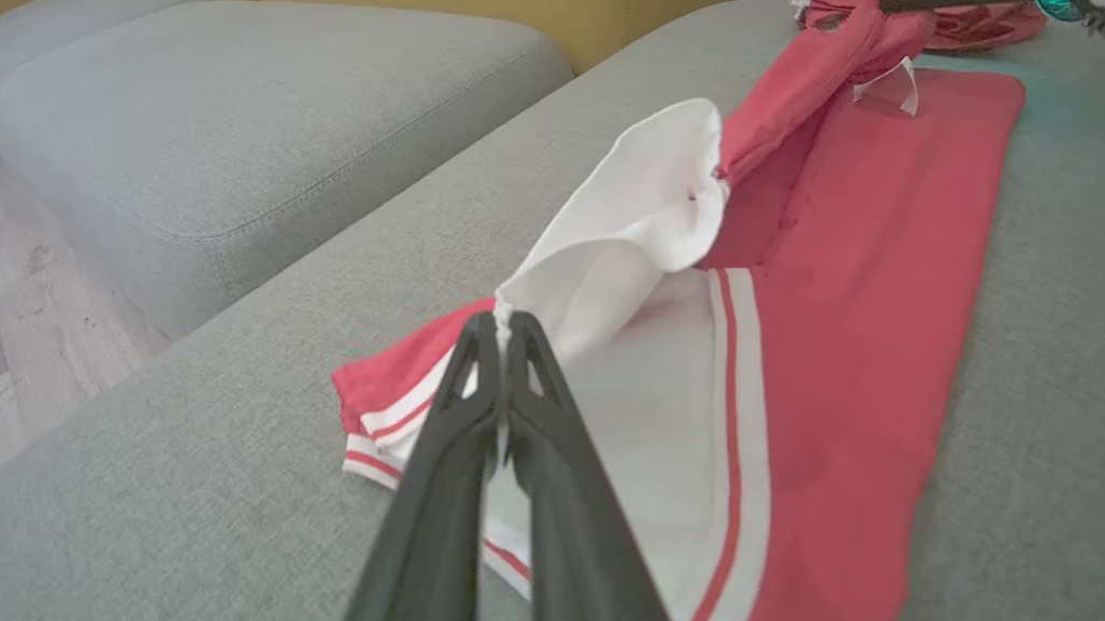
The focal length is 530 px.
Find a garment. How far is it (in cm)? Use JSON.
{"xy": [743, 282], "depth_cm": 21.7}
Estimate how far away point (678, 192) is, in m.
0.16
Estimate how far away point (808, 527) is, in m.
0.15
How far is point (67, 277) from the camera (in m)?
1.07
